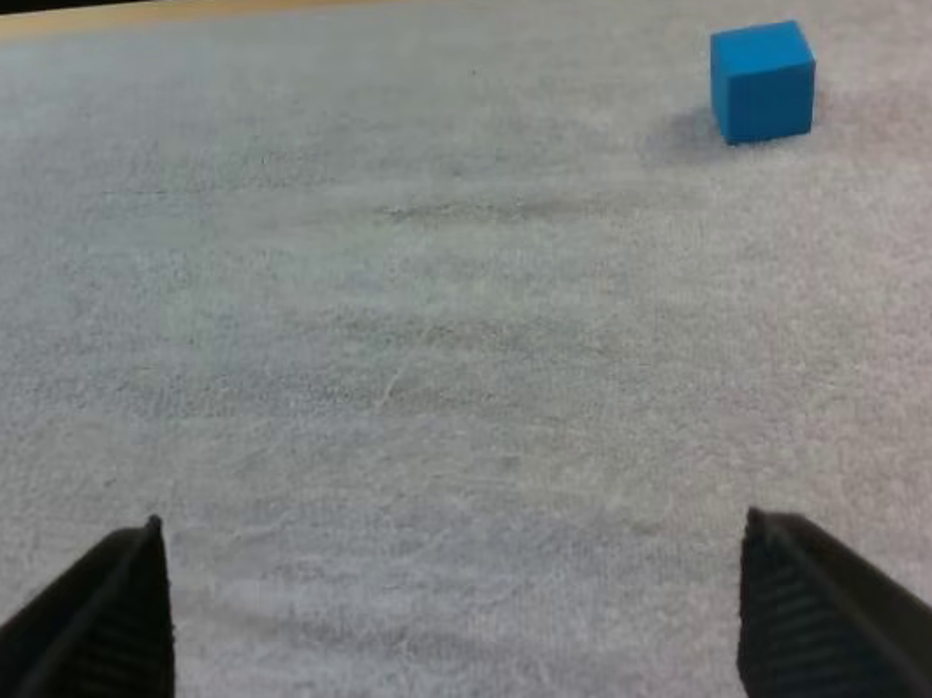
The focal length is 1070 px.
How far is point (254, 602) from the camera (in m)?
0.380
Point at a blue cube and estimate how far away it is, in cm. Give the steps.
Pixel: (764, 79)
Edge pixels: (754, 27), (771, 138)
Apparent size = sqrt((771 - 754)**2 + (138 - 27)**2) = 112 px
Actual size ~ 5.3 cm
Distance from the camera = focal length * actual size / apparent size = 1070 * 5.3 / 112 = 50.6 cm
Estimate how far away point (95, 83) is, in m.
0.701
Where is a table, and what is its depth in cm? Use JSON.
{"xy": [257, 14], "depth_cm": 72.5}
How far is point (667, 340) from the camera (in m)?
0.431
